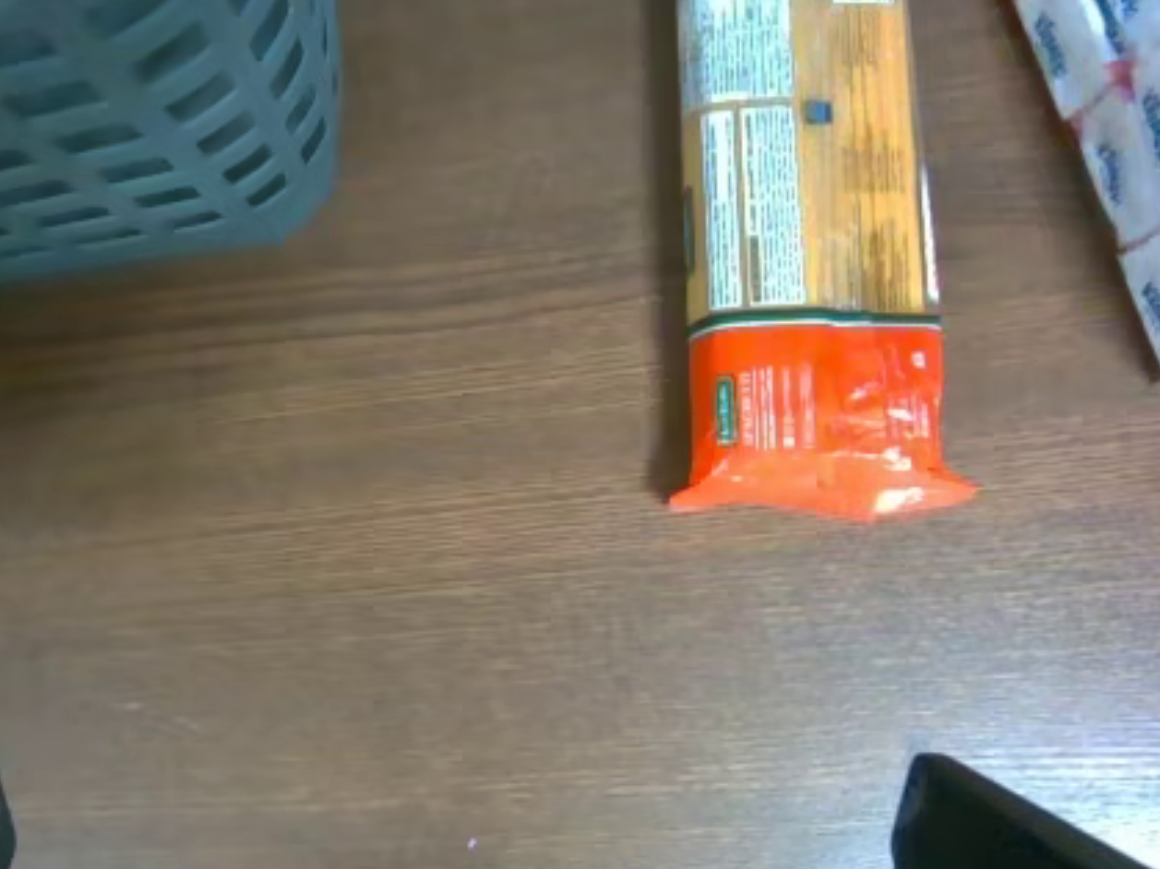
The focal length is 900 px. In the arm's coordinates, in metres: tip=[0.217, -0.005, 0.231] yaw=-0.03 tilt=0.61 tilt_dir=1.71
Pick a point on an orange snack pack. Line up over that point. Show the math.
Orange snack pack: pixel (815, 327)
Spot straight below the gripper: (534, 675)
Error right in the image ≈ 0.097 m
Error up in the image ≈ 0.119 m
Image right, in the arm's axes = (cos(yaw), sin(yaw)) = (cos(-0.03), sin(-0.03)) = (1.000, -0.030)
Image up, in the arm's axes = (-sin(yaw), cos(yaw)) = (0.030, 1.000)
Move = error right * image right + error up * image up = 0.097 * (1.000, -0.030) + 0.119 * (0.030, 1.000) = (0.101, 0.116) m
New position = tip + move = (0.217, -0.005) + (0.101, 0.116) = (0.318, 0.111) m
Distance to move = sqrt(0.101^2 + 0.116^2) = 0.154 m
Lined up to begin with (within 0.02 m)? 0.154 >= 0.02, so no
